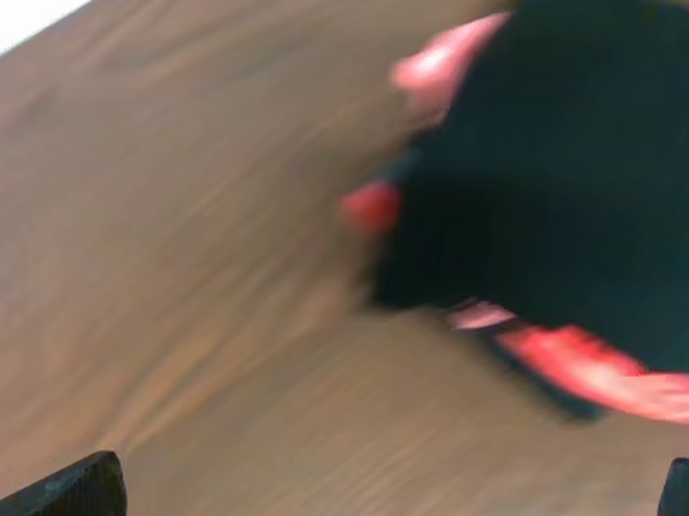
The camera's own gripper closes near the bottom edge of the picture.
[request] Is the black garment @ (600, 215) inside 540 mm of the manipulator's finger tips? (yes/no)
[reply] yes
